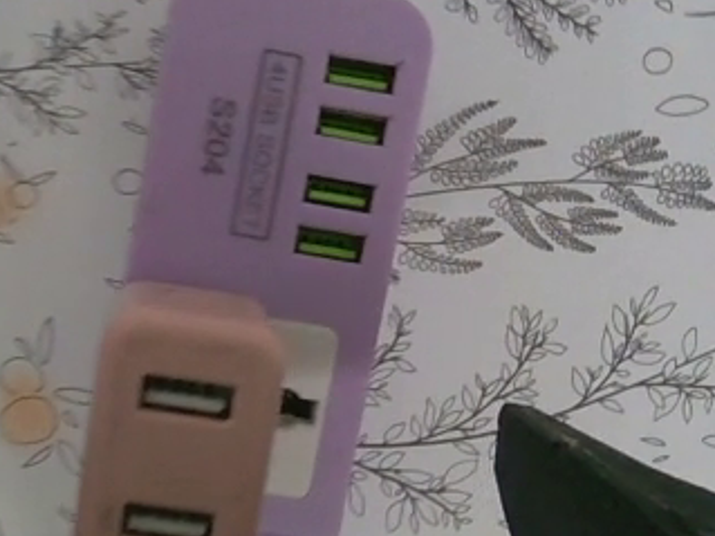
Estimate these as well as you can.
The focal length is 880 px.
estimated depth of the point at [693, 528] (cm): 9.4
distance from camera to the point at [460, 326] (cm): 20.3
the point at [579, 368] camera range (cm): 20.9
the point at [140, 265] vs the point at [507, 285] nearer: point at [140, 265]
camera-to-point at [503, 490] distance (cm): 15.0
measured depth of the point at [563, 460] (cm): 12.2
Euclidean the point at [460, 326]–the point at [579, 368] (cm): 2.9
